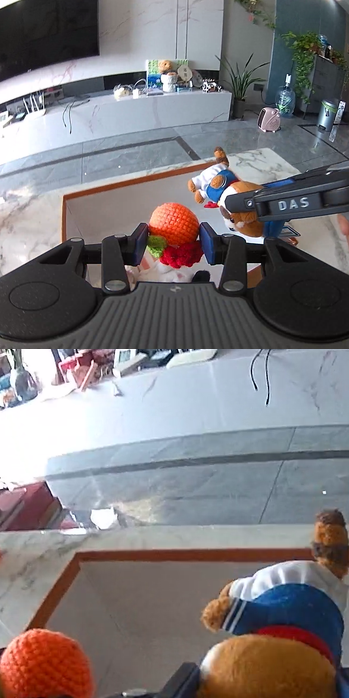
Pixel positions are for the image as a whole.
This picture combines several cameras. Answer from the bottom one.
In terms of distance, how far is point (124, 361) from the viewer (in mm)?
1962

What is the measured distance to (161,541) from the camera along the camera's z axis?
22.98 inches

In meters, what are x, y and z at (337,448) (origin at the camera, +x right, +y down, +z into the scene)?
(0.548, -0.268, 1.451)

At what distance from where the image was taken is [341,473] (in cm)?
132.4

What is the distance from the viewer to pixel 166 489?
5.158ft

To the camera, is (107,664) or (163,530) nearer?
(107,664)

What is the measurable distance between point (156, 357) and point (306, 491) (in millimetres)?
956

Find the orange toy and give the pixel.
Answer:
[46, 667]

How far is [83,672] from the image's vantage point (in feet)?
0.578

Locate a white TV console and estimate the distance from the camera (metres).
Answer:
(336, 390), 1.502 metres

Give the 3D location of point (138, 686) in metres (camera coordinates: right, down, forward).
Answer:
(-0.038, 0.150, 0.401)

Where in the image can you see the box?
[253, 557]

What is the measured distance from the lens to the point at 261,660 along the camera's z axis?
0.124 meters

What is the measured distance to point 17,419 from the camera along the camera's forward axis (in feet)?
7.067

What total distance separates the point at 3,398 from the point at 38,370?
0.234 m

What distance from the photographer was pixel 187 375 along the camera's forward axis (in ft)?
5.577

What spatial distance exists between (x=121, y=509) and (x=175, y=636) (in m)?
1.171

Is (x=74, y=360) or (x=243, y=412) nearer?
(x=243, y=412)

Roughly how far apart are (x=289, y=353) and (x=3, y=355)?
1.595m

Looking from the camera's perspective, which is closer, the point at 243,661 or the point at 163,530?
the point at 243,661
